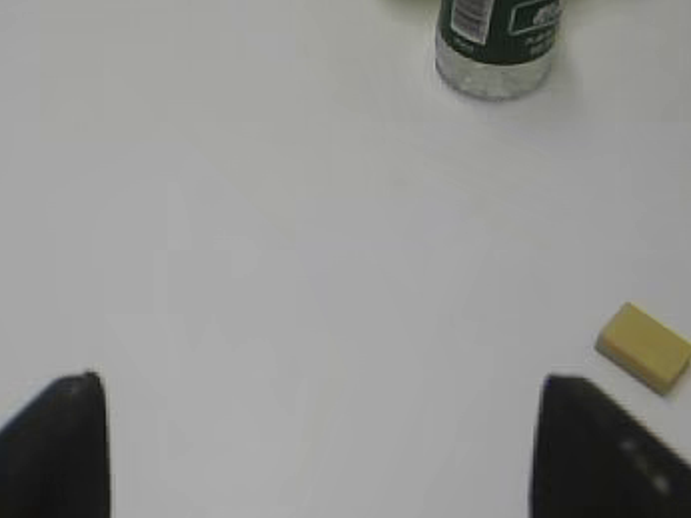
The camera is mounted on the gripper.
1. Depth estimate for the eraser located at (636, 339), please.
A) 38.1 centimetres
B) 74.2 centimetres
A
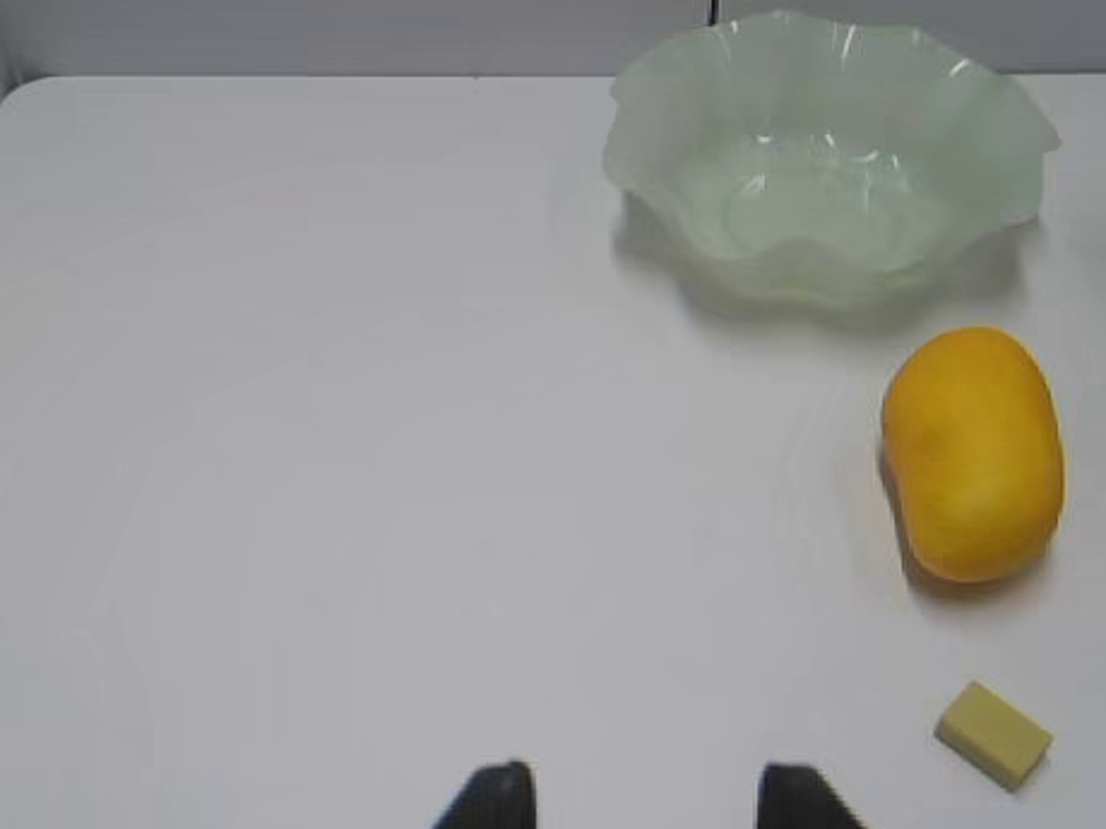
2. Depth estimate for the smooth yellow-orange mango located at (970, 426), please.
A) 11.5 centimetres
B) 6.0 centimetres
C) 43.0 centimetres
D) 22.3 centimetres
C
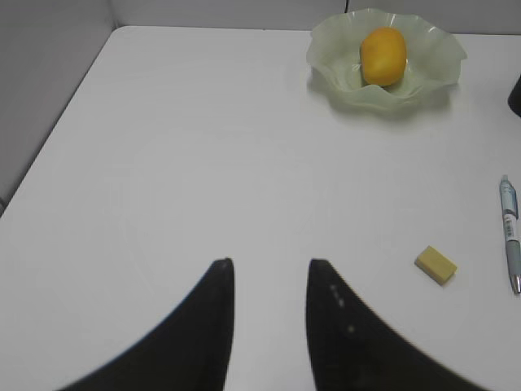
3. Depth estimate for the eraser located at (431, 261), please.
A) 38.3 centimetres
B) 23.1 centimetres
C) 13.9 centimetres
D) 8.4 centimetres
A
